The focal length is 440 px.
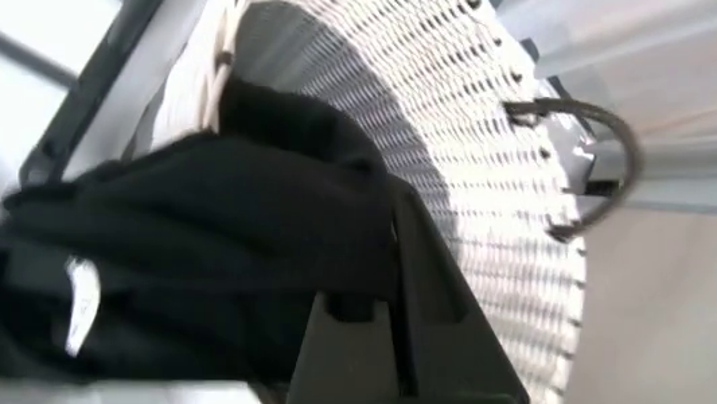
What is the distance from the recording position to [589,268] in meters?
1.035

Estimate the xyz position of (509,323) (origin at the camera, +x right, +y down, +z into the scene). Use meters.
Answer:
(0.159, 0.129, 0.470)

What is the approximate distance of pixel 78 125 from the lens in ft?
1.739

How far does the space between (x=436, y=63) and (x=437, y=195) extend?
17.9 centimetres

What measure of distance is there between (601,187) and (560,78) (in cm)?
36.2

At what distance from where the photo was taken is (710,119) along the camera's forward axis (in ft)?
3.683

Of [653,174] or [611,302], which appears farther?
[653,174]

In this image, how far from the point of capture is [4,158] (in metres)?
0.498

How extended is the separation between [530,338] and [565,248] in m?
0.098

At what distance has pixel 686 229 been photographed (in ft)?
3.104

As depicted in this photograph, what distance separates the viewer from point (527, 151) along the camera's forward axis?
40.6cm

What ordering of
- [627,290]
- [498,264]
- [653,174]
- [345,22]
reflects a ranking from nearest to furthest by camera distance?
[345,22] < [498,264] < [627,290] < [653,174]

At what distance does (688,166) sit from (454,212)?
991 millimetres

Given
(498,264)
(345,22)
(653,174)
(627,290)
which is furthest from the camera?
(653,174)

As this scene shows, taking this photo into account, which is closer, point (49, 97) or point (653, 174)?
point (49, 97)

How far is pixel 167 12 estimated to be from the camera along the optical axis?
0.599 m

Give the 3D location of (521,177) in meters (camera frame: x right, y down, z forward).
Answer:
(0.158, -0.024, 0.432)

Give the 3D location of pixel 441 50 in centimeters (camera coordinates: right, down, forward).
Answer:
(7.2, -13.3, 38.5)

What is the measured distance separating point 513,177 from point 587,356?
2.381ft

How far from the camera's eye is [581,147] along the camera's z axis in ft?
4.498

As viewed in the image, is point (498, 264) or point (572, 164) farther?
point (572, 164)

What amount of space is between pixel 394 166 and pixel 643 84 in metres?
0.926

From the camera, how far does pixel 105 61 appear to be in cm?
54.3
